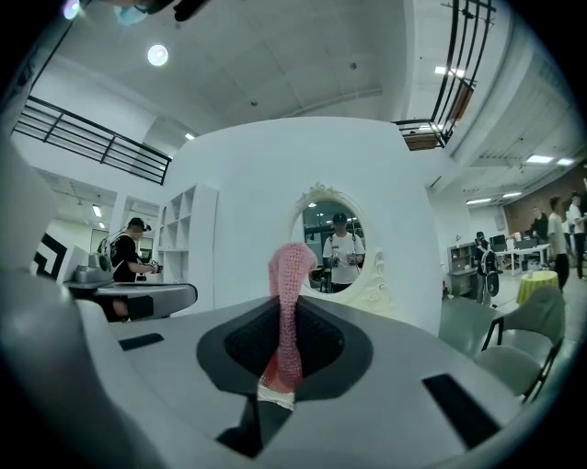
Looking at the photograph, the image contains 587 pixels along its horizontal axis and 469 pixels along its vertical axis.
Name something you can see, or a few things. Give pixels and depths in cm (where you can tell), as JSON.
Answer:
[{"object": "oval mirror", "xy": [335, 241]}, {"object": "cloth", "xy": [288, 274], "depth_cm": 10.0}]

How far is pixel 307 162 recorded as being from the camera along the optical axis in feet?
2.933

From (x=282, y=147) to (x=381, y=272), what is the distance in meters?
1.112

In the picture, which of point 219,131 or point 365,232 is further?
point 219,131

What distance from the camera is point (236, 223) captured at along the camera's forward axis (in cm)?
110.6

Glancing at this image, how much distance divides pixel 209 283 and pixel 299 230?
97.0 cm

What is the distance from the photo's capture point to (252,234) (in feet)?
3.323

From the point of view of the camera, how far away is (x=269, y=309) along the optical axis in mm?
82

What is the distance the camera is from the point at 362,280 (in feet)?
2.171

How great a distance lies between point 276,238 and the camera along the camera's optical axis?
917 millimetres

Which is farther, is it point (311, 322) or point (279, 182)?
point (279, 182)

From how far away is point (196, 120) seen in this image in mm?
3104

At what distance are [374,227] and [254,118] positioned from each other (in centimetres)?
551.6

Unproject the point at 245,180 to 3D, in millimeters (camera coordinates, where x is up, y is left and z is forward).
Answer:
(473, 425, 1134)

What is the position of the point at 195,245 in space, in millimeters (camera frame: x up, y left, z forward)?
(-97, 854, 1062)

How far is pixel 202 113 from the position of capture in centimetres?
320.7

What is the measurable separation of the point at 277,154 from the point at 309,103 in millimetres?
4265
